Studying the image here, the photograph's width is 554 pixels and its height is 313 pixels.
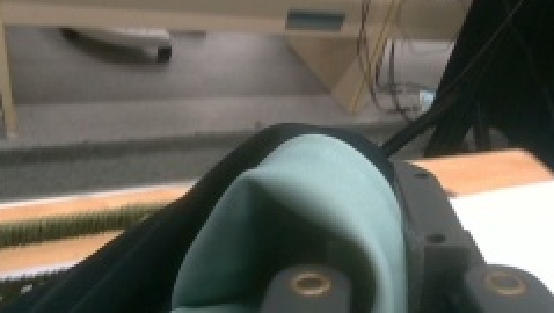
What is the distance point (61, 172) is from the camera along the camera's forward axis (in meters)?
1.394

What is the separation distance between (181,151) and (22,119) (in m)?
0.460

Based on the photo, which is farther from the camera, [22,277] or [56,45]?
[56,45]

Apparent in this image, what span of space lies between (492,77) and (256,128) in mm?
796

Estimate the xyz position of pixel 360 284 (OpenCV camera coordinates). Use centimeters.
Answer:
(1.4, 2.1, 8.0)

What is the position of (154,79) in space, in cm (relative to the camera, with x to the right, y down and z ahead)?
(-43.2, -27.1, 185.1)

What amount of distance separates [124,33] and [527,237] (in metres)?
1.614

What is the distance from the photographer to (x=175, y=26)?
1493 mm

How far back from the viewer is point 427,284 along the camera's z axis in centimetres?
7.8

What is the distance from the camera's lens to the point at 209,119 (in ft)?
5.690

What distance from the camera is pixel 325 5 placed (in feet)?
5.359

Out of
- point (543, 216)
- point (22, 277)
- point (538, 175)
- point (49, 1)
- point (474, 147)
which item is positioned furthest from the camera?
point (474, 147)

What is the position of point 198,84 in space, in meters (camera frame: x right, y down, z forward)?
(-0.284, -0.262, 1.890)

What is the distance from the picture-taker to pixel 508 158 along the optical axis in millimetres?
777

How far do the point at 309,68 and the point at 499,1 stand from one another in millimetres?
935

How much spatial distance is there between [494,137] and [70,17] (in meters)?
1.339

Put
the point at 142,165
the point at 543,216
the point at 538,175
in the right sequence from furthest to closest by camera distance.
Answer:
the point at 142,165 → the point at 538,175 → the point at 543,216

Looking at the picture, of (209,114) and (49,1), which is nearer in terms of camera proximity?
(49,1)

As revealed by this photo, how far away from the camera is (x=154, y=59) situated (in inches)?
77.32

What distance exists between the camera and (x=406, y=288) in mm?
81

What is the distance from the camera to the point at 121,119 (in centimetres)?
163.0

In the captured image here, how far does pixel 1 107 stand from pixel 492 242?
4.310ft

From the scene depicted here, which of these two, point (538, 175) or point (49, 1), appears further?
point (49, 1)
